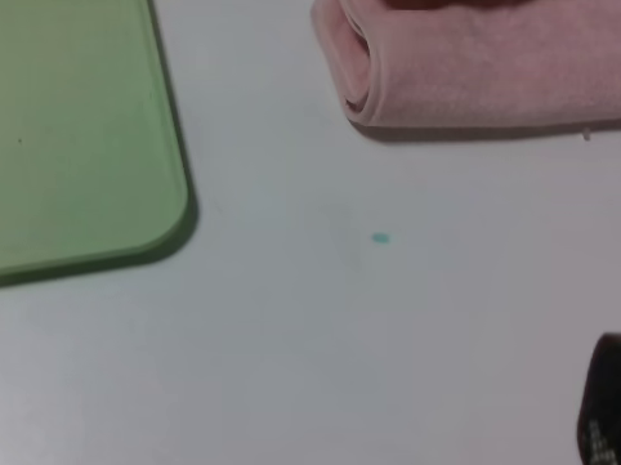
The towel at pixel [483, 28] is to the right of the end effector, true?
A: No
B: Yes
B: Yes
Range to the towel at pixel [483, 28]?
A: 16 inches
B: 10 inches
A: 16 inches
